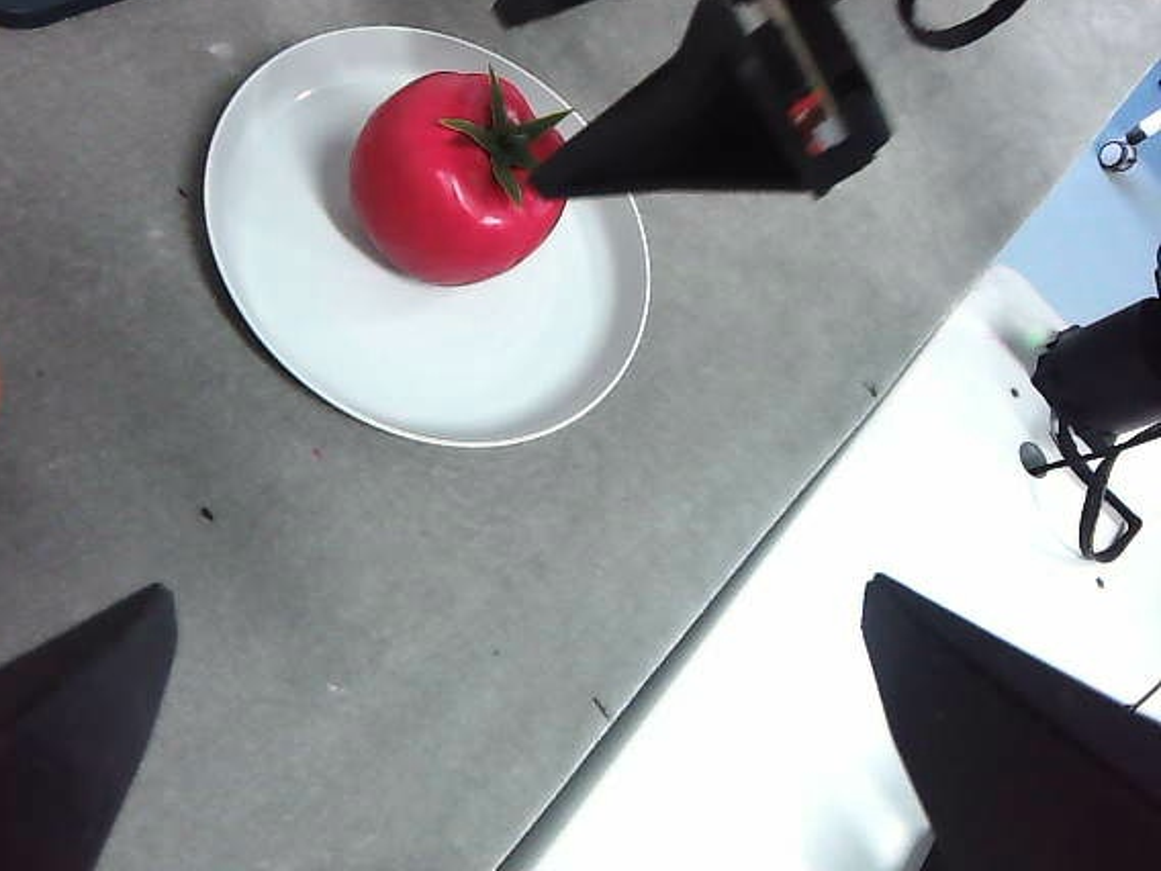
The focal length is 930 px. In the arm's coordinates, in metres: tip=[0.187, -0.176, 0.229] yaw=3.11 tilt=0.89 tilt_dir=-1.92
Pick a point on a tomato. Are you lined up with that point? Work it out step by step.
Tomato: pixel (446, 176)
Going straight down, the gripper lands at: (292, 753)
Gap right in the image ≈ 0.021 m
Gap up in the image ≈ 0.181 m
Image right, in the arm's axes = (cos(yaw), sin(yaw)) = (cos(3.11), sin(3.11)) = (-1.000, 0.032)
Image up, in the arm's axes = (-sin(yaw), cos(yaw)) = (-0.032, -1.000)
Move = gap right × image right + gap up × image up = 0.021 × (-1.000, 0.032) + 0.181 × (-0.032, -1.000) = (-0.027, -0.180) m
New position = tip + move = (0.187, -0.176) + (-0.027, -0.180) = (0.160, -0.356) m
Length of the move = √((-0.027)² + (-0.180)²) = 0.182 m
Lined up (within 0.02 m)? 0.182 ≥ 0.02, so no
